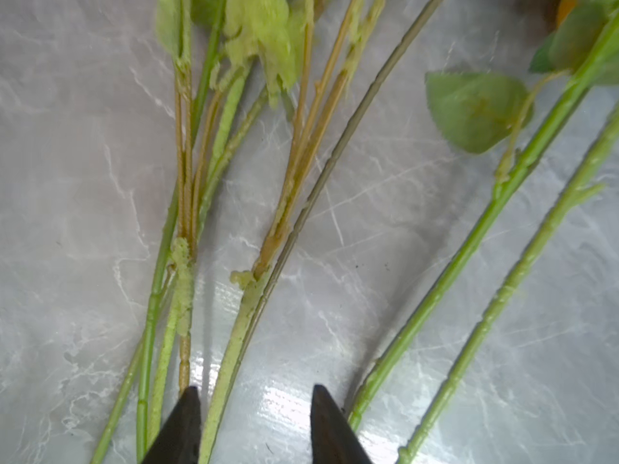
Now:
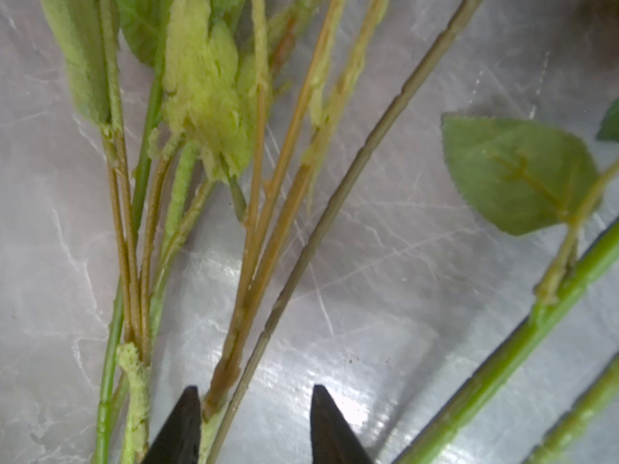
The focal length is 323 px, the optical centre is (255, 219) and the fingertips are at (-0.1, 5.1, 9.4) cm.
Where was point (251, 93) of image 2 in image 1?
[301, 29]
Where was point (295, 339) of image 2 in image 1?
[312, 250]
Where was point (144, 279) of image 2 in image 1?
[197, 186]
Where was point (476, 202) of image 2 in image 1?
[451, 136]
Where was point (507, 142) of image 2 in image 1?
[472, 89]
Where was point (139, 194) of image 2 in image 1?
[196, 120]
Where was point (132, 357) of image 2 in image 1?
[184, 251]
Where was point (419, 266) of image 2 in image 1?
[410, 187]
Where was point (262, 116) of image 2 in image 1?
[309, 43]
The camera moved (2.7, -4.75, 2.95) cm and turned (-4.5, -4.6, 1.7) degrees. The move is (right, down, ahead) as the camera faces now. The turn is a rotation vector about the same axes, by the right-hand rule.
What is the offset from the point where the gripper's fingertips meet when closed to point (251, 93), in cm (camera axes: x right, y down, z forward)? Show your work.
Same point in image 1: (301, 29)
Lens distortion: small, but non-square pixels can throw off triangulation
Depth by eye ~ 9.6 cm
Right of the camera ~ -0.1 cm
Down from the camera ~ -3.5 cm
From the fingertips = (right, down, depth) - fingertips = (-0.1, -3.5, 9.6) - (-0.1, 5.1, 9.4) = (0.0, -8.6, 0.2) cm
Would closing now pinch that exact spot? no
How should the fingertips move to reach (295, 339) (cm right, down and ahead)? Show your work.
Same point in image 1: (312, 250)
Lens distortion: small
With the camera's turn undone = (312, 250) rotated by (4.5, 4.6, -1.7) degrees = (339, 223)
Shift in y = 223 - 339 = -116 px
Pixels from centre = 223 - 219 = 4 px
Depth = (focal length * move down - pixels from centre * move ahead) / shift = (323 * (-4.75) - 4 * 2.95) / (-116) = (-1534.25 - 11.8) / (-116) = -1546.05 / (-116) = 13.3 cm
Right of the camera ~ 1.6 cm
Down from the camera ~ 4.6 cm
From the fingertips = (right, down, depth) - fingertips = (1.6, 4.6, 13.3) - (-0.1, 5.1, 9.4) = (1.7, -0.5, 3.9) cm
Would closing now pinch that exact spot? no
